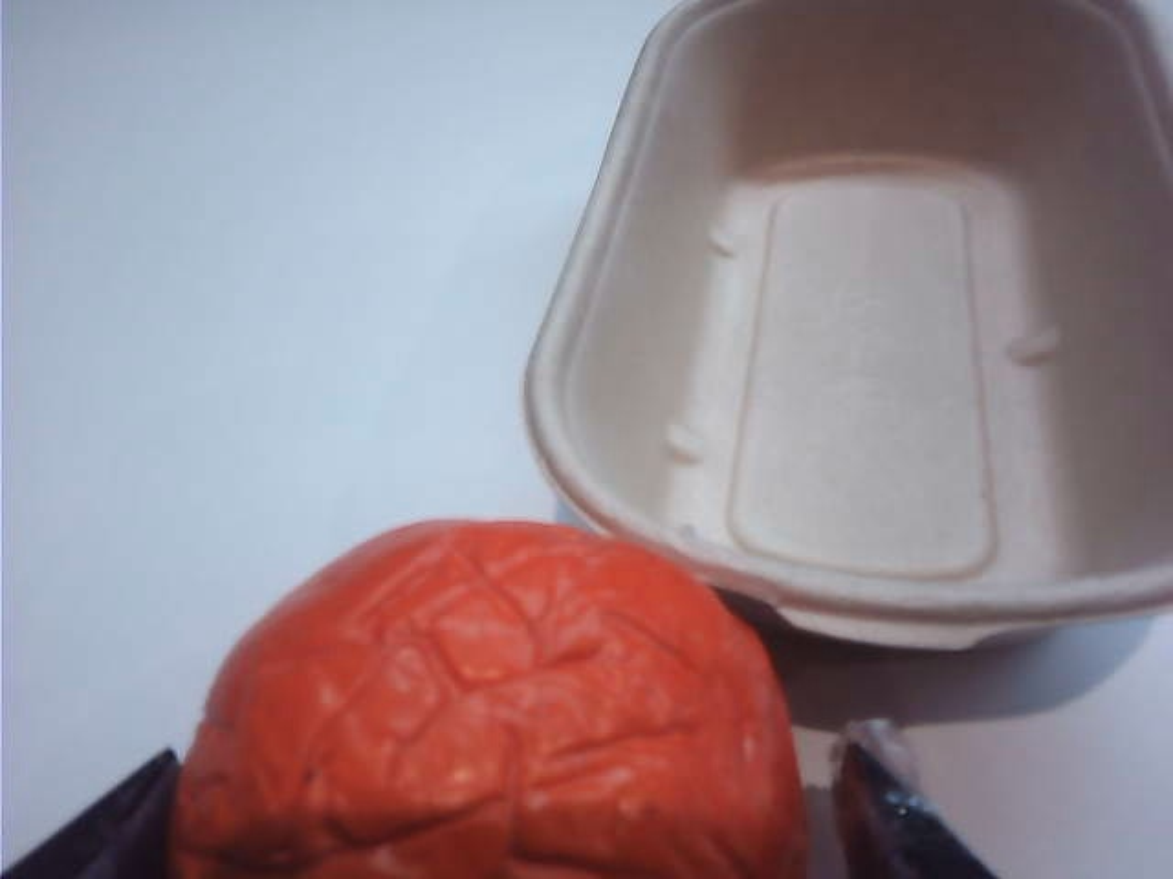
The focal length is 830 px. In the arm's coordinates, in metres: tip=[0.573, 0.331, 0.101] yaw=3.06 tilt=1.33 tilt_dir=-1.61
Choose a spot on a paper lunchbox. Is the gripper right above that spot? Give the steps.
Paper lunchbox: at (878, 332)
Where the gripper would land: (519, 760)
Error right in the image ≈ 0.067 m
Error up in the image ≈ 0.117 m
Image right, in the arm's axes = (cos(yaw), sin(yaw)) = (cos(3.06), sin(3.06)) = (-0.997, 0.082)
Image up, in the arm's axes = (-sin(yaw), cos(yaw)) = (-0.082, -0.997)
Move = error right × image right + error up × image up = 0.067 × (-0.997, 0.082) + 0.117 × (-0.082, -0.997) = (-0.076, -0.111) m
New position = tip + move = (0.573, 0.331) + (-0.076, -0.111) = (0.497, 0.220) m
Distance to move = √((-0.076)² + (-0.111)²) = 0.135 m
Lined up (within 0.02 m)? 0.135 ≥ 0.02, so no
